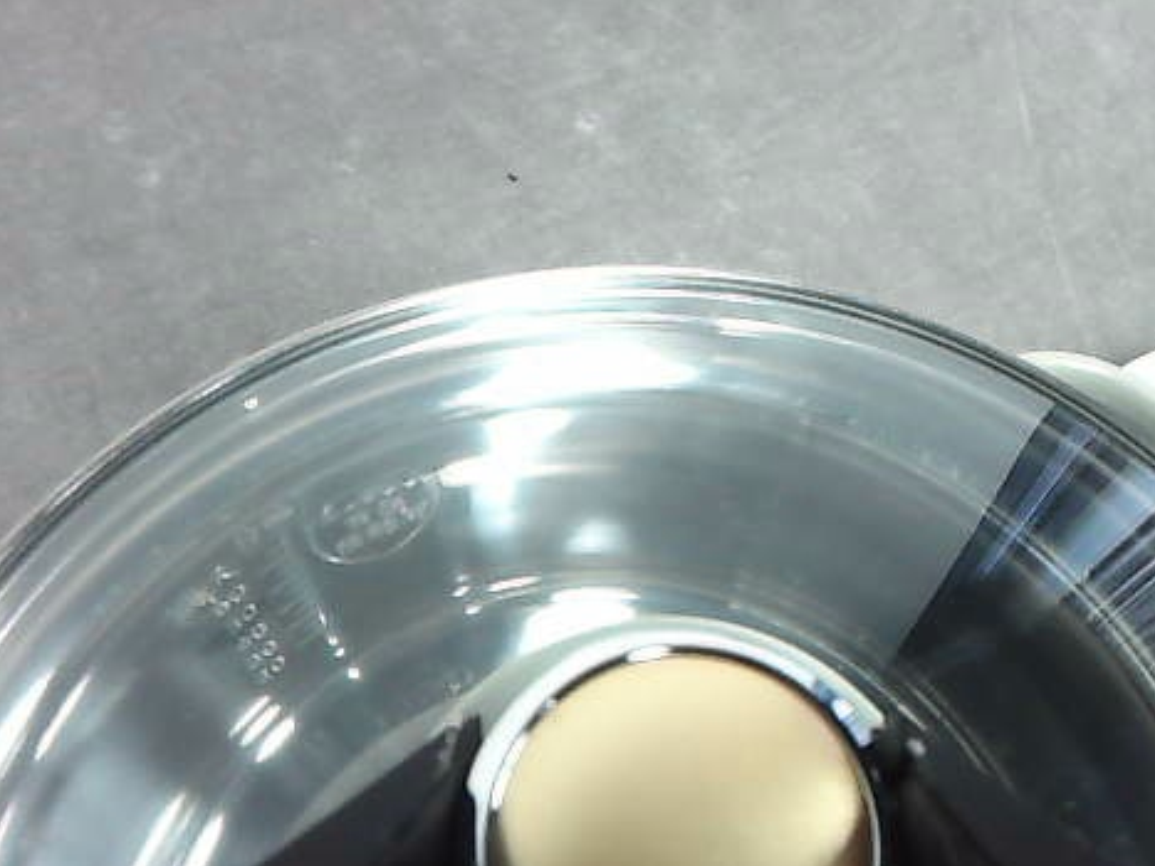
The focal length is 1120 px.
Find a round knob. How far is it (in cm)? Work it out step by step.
Location: (686, 835)
Edge pixels: (490, 849), (874, 849)
Size in the image = 874 - 490 = 384 px
Physical size ≈ 3.7 cm
Distance = focal length · physical size / size in the image = 1120 · 3.7 / 384 = 10.8 cm
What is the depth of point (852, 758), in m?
0.113
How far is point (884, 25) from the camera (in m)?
0.470
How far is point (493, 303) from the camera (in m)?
0.188
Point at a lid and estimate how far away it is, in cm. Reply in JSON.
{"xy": [471, 488], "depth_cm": 19.5}
